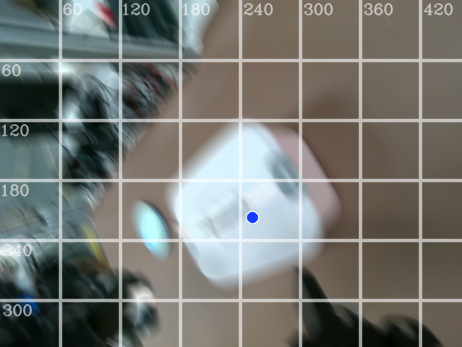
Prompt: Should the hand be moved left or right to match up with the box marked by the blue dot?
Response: Right

